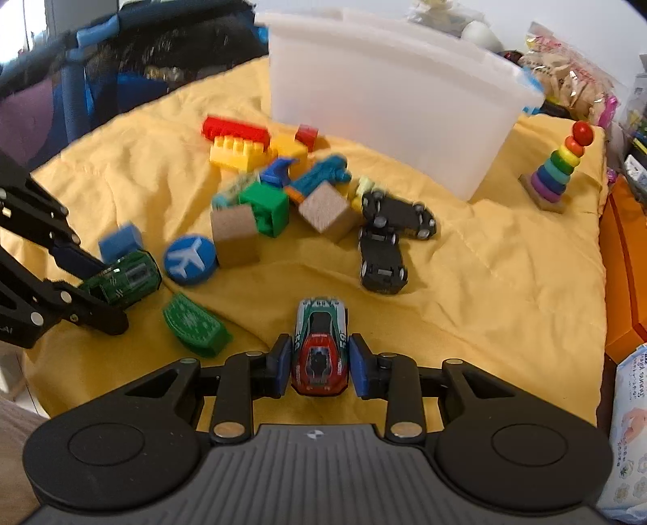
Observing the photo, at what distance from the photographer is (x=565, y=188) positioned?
10.87 inches

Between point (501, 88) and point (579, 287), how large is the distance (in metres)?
0.196

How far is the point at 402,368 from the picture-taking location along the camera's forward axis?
0.296 ft

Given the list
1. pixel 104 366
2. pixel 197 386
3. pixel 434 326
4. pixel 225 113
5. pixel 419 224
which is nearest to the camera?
pixel 197 386

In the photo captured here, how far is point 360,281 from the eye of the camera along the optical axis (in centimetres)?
19.2

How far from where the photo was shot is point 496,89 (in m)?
0.165

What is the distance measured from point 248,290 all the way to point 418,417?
0.458 ft

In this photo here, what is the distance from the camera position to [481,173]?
23.5cm

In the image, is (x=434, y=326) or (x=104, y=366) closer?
(x=104, y=366)

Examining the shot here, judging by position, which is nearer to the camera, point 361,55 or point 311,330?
point 311,330

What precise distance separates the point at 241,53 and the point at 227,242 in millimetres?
1005

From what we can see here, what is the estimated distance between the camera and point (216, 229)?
178mm

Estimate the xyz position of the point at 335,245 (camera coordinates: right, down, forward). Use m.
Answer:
(0.010, -0.019, 0.213)

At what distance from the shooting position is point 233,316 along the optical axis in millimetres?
169

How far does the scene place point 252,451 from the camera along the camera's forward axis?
0.161 ft

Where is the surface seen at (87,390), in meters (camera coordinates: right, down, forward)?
(-0.134, 0.067, 0.125)

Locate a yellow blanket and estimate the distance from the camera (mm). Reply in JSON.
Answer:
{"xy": [485, 283], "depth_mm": 206}

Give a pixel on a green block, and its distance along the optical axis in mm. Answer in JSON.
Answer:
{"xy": [196, 325], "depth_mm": 146}

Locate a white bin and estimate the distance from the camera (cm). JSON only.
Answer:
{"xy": [388, 104], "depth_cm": 22.8}

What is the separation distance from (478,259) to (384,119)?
0.479ft

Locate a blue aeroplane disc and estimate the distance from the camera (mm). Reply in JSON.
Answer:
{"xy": [189, 255], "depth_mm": 186}
